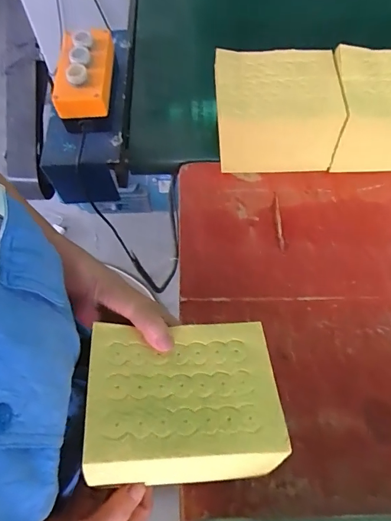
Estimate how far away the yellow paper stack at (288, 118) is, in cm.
57.9
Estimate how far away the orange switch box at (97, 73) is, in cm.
58.8
